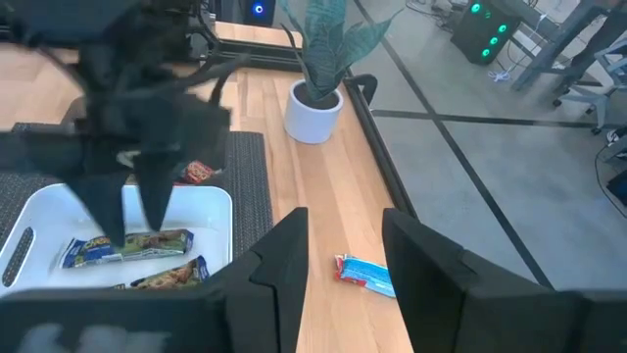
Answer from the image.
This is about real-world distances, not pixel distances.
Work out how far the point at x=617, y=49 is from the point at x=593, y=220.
199.5 cm
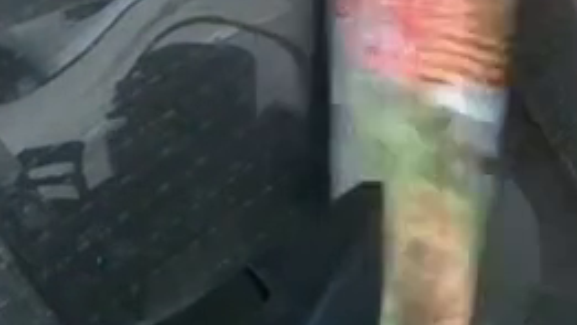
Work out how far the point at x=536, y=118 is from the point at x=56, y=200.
11.7 cm
